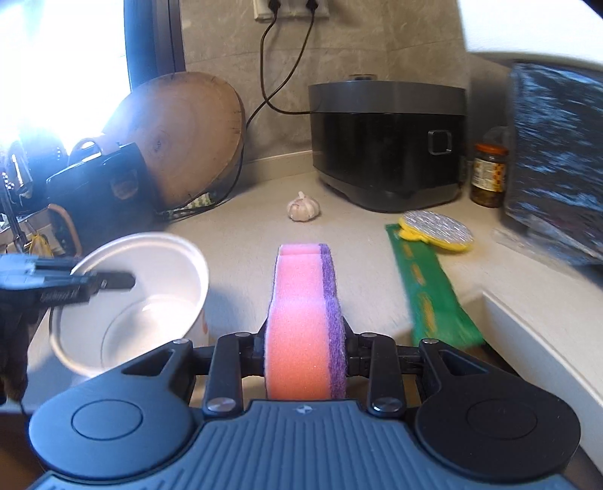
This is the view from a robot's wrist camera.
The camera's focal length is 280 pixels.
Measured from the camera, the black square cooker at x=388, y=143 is 39.5 centimeters away.
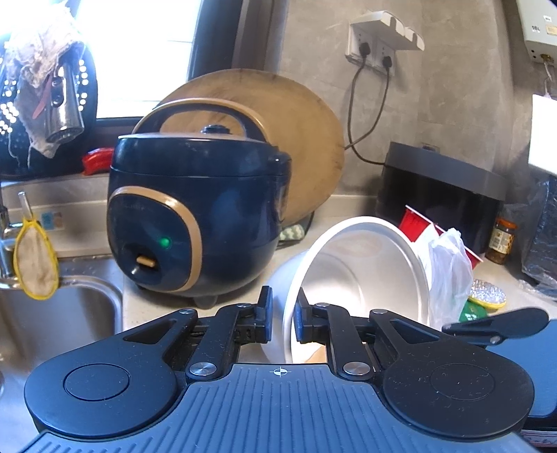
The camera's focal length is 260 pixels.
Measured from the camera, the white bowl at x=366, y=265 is 19.4 centimeters away.
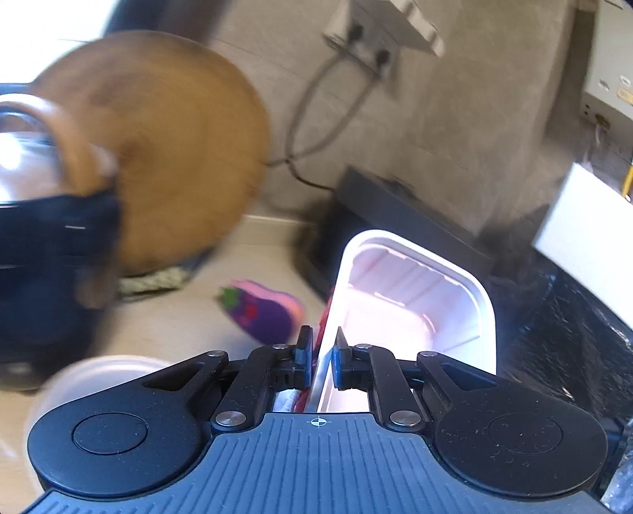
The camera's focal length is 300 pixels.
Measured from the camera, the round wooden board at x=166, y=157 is 31.9 centimeters away.
